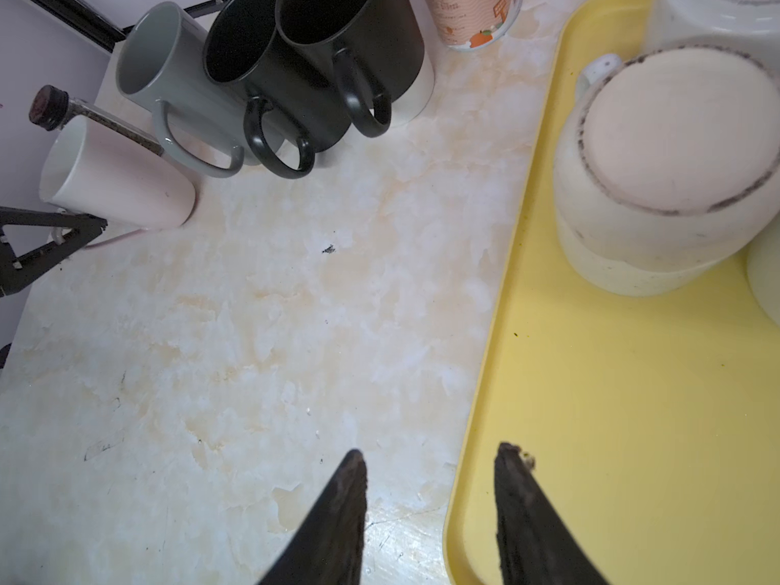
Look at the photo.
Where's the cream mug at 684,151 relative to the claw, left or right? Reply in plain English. The cream mug at 684,151 lies to the gripper's right.
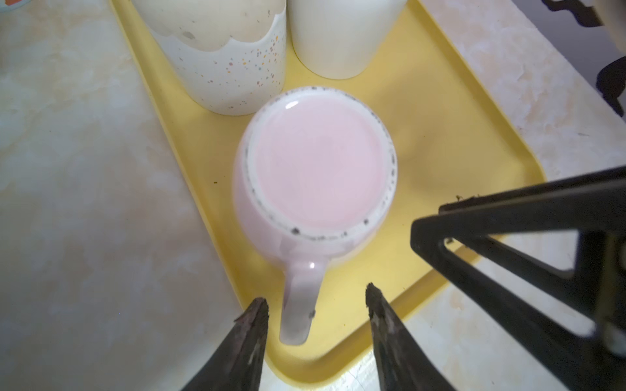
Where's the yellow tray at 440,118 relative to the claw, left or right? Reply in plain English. The yellow tray at 440,118 lies to the gripper's right.
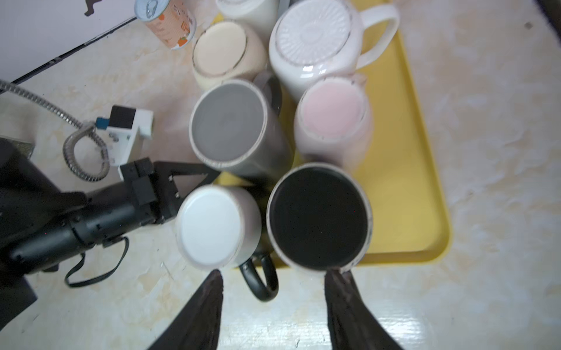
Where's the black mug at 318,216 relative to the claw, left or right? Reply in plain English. The black mug at 318,216 lies to the gripper's right.
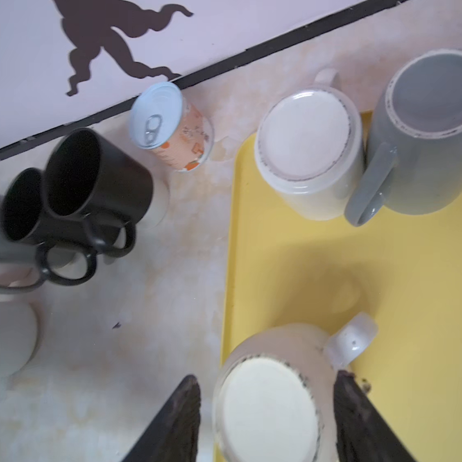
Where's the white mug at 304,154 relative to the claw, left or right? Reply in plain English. The white mug at 304,154 lies to the gripper's right.
